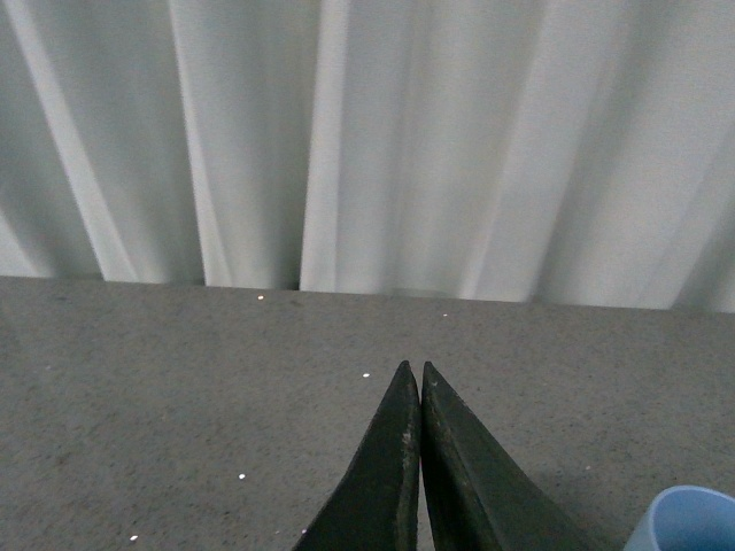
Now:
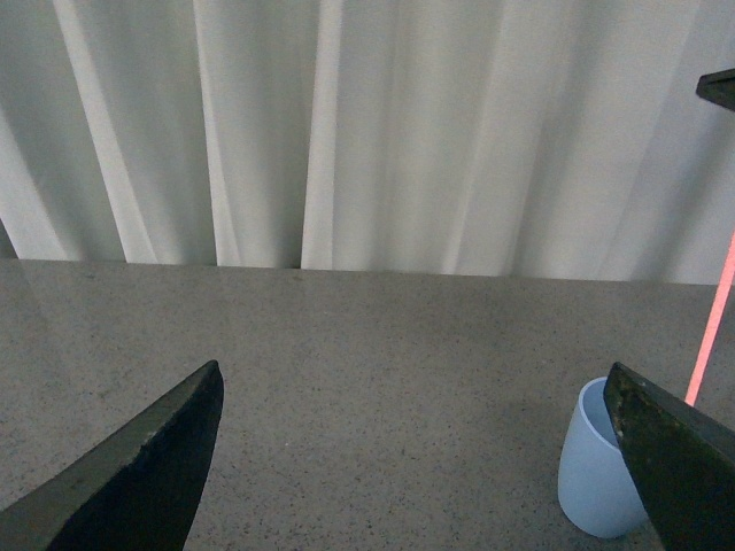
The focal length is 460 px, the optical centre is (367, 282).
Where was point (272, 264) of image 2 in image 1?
[267, 285]
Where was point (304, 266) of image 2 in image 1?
[304, 288]
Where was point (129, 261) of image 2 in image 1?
[106, 279]
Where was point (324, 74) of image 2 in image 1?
[327, 73]
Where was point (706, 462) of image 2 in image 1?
on the gripper
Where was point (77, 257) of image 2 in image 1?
[48, 274]
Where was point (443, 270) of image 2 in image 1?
[461, 294]
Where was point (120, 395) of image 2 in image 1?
[82, 460]
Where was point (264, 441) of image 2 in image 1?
[250, 528]
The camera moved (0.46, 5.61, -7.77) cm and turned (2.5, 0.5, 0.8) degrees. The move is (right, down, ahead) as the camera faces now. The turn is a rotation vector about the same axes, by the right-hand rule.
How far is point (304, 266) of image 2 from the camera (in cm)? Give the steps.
In image 1: (304, 288)
Lens distortion: small
Corrected for the turn = (304, 288) rotated by (-2.5, -0.5, -0.8) degrees = (300, 309)
Parallax in y = 309 - 266 = 43 px
Pixels from centre = 309 - 282 = 27 px
Depth = (focal length × move down - pixels from centre × move ahead) / parallax = (460 × 5.61 - 27 × (-7.77)) / 43 = (2580.6 - (-209.79)) / 43 = 2790.39 / 43 = 64.9 cm
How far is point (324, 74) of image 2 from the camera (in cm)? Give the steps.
In image 1: (327, 73)
Lens distortion: small
Corrected for the turn = (327, 73) rotated by (-2.5, -0.5, -0.8) degrees = (321, 97)
Parallax in y = 97 - 74 = 23 px
Pixels from centre = 97 - 282 = -185 px
Depth = (focal length × move down - pixels from centre × move ahead) / parallax = (460 × 5.61 - (-185) × (-7.77)) / 23 = (2580.6 - 1437.45) / 23 = 1143.15 / 23 = 49.7 cm
